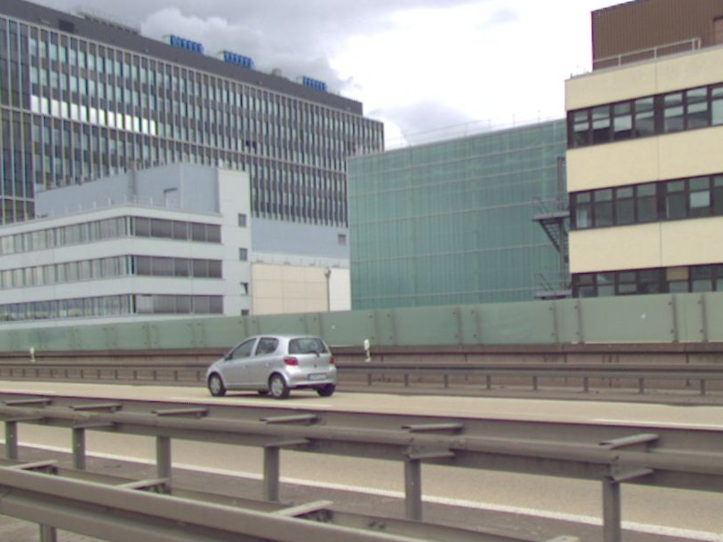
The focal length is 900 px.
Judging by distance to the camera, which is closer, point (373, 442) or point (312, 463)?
point (373, 442)

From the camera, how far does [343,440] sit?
6181 millimetres

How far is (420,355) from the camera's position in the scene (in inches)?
942

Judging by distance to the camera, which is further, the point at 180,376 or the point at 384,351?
the point at 180,376

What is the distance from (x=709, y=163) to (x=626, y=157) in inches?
165

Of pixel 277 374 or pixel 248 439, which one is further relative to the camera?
pixel 277 374

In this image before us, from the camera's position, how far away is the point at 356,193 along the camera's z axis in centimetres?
6713

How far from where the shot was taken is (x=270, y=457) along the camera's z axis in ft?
31.2

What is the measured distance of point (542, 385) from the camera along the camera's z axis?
69.3ft

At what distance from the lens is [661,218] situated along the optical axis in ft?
146

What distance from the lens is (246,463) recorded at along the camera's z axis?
9.01 meters

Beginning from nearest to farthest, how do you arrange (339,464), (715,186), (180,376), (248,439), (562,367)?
1. (248,439)
2. (339,464)
3. (562,367)
4. (180,376)
5. (715,186)

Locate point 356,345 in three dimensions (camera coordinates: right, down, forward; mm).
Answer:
(-110, 1676, 20342)

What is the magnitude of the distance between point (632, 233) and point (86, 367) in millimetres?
27025

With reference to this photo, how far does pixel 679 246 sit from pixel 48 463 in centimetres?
3968

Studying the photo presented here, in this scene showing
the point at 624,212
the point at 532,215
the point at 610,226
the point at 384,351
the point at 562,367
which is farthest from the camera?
the point at 532,215

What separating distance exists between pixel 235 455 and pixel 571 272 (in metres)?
39.4

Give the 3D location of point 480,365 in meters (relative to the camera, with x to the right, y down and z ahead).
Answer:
(2.81, 2.17, 20.88)

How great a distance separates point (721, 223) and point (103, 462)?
39.1 meters

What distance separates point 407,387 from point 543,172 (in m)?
37.3

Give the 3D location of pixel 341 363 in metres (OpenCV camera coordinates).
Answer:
(-0.42, 1.97, 19.41)

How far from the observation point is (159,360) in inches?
1299

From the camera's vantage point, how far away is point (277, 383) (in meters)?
20.5
